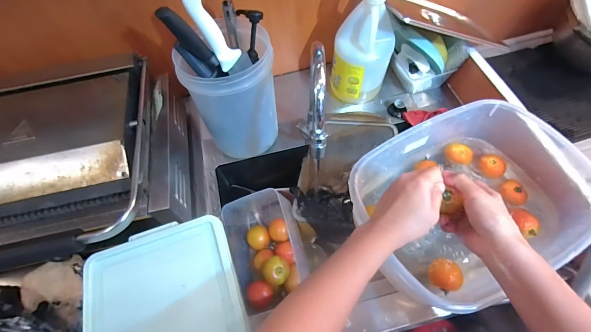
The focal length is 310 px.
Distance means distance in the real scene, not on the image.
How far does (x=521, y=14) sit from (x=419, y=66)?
0.374 metres

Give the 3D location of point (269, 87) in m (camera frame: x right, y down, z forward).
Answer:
(-0.048, -0.145, 0.572)

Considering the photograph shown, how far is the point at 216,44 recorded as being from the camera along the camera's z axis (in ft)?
1.686

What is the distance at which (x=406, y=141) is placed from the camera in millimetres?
532

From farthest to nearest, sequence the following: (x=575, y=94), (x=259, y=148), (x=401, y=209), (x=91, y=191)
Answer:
(x=575, y=94) → (x=259, y=148) → (x=91, y=191) → (x=401, y=209)

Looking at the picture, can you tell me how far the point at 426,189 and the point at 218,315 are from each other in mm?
301

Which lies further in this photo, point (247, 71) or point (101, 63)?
point (101, 63)

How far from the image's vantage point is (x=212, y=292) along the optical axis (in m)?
0.411

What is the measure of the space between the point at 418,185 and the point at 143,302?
0.381 metres

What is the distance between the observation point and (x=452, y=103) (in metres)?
0.713

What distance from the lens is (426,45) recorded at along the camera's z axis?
2.061ft

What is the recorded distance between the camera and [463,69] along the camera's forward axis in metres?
0.671

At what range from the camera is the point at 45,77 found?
0.603 metres

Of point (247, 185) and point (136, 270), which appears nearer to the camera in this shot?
point (136, 270)

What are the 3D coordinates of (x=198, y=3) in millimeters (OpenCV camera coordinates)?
(-147, -249, 467)

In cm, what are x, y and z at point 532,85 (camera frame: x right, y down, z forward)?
(58.5, -20.1, 77.6)

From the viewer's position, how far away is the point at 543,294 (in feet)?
1.065

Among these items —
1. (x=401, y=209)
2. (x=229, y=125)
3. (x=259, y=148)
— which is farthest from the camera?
(x=259, y=148)

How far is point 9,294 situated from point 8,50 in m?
0.436

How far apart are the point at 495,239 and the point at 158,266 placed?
16.73 inches

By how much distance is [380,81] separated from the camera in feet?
2.244

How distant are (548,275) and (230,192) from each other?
0.580m

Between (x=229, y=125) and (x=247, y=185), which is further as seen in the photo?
(x=247, y=185)
